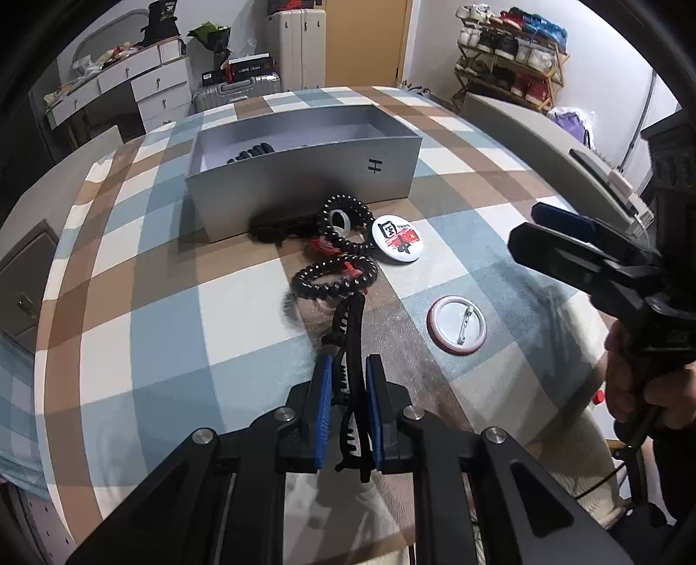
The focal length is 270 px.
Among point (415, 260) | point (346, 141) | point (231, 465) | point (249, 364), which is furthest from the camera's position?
point (415, 260)

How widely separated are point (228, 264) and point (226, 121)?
341mm

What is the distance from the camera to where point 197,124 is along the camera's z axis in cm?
35.3

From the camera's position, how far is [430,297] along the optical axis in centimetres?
17.6

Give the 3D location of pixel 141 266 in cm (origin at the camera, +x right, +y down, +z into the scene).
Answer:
(-17.6, -2.6, 17.7)

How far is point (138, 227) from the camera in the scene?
0.203 m

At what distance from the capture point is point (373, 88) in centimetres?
47.8

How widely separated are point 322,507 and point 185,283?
171mm

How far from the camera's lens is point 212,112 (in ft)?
1.259

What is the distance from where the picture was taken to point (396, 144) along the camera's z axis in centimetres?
18.0

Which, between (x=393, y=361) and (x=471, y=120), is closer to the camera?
(x=393, y=361)

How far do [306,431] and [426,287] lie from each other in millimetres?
135

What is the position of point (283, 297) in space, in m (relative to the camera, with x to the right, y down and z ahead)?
(-0.042, 0.000, 0.169)

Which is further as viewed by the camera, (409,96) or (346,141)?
(409,96)

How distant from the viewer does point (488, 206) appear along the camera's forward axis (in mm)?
242

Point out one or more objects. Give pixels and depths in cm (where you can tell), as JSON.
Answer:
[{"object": "grey box", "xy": [305, 174], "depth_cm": 17.6}, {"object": "checked desk", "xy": [152, 304], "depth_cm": 15.9}, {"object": "printed badge", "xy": [397, 238], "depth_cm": 19.0}, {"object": "black toothed hair clip", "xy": [351, 343], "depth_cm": 12.3}, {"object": "black beaded bracelets", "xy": [334, 278]}]

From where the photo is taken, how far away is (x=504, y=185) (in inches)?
10.76

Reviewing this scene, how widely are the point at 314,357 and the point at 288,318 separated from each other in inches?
1.16
